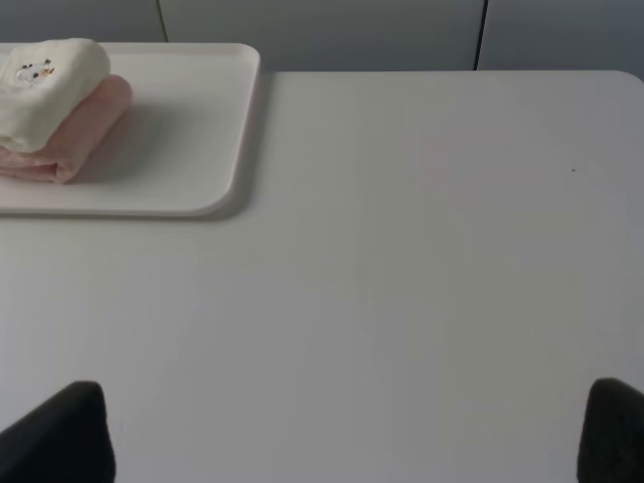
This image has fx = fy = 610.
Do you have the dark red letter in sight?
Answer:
Nope.
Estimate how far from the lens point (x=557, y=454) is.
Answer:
37.8 centimetres.
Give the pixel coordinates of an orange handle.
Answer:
Not in frame.
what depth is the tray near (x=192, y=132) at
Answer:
58.9 centimetres.
